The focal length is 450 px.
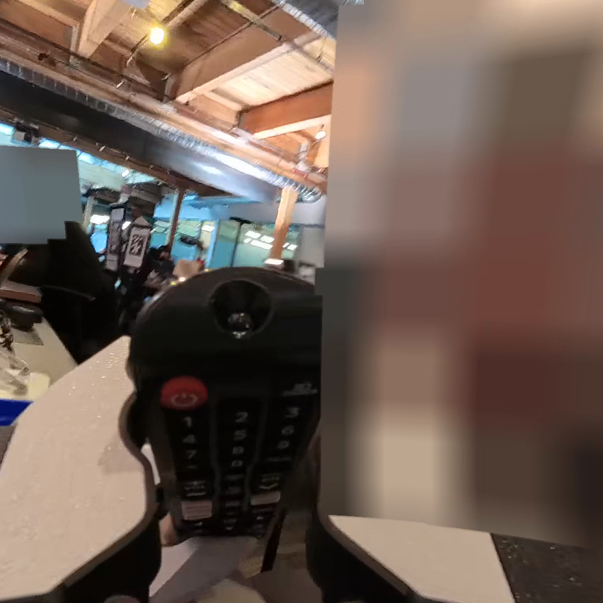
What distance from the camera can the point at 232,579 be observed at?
44.6 cm

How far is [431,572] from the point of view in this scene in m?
0.06

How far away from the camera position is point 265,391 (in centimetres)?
10.3

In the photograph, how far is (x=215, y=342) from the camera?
9.3 centimetres

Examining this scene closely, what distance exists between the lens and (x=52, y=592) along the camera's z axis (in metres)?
0.05

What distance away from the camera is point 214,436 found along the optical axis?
111 mm

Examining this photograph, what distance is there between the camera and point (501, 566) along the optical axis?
6.6 cm

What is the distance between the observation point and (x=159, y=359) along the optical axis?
91 millimetres
